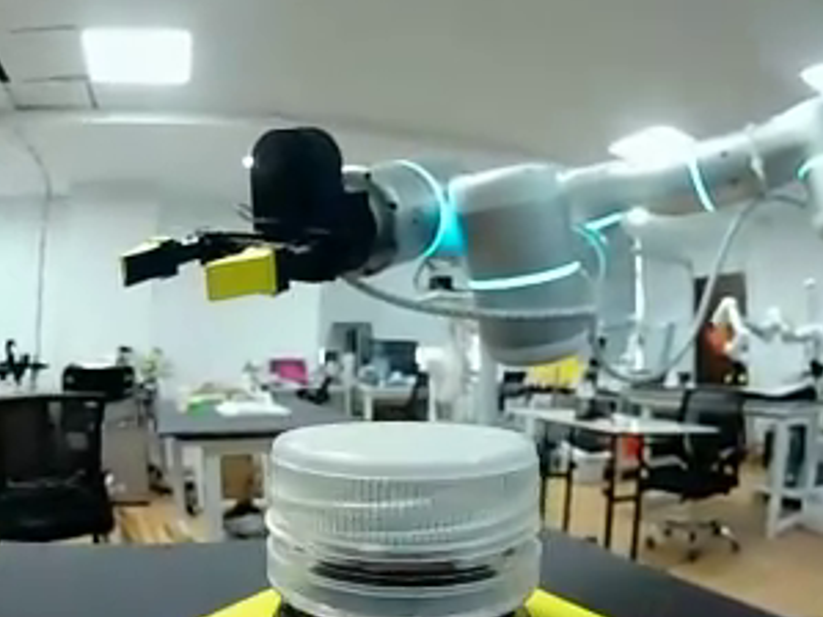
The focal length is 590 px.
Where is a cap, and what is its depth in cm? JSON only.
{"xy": [403, 524], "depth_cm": 8.1}
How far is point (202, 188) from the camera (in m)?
4.444
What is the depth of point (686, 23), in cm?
217.7
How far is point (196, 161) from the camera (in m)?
3.895
